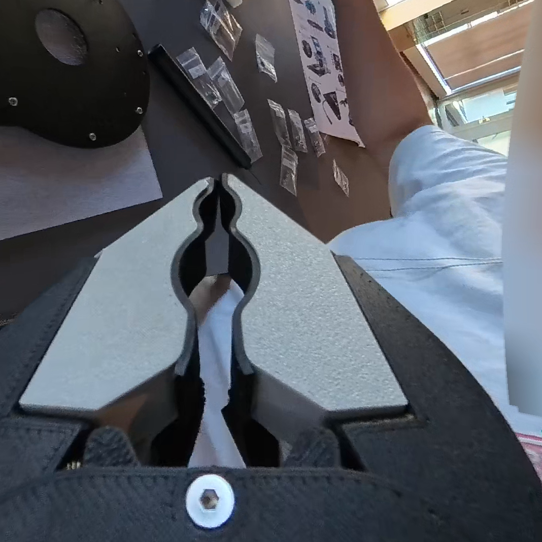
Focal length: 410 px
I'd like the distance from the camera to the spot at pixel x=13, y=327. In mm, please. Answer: 75 mm
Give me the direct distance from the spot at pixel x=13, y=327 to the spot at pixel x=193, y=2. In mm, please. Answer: 455 mm
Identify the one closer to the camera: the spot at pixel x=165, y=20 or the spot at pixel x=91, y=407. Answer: the spot at pixel x=91, y=407
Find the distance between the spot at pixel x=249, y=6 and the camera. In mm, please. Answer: 518 mm
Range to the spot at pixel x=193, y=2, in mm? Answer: 407 mm
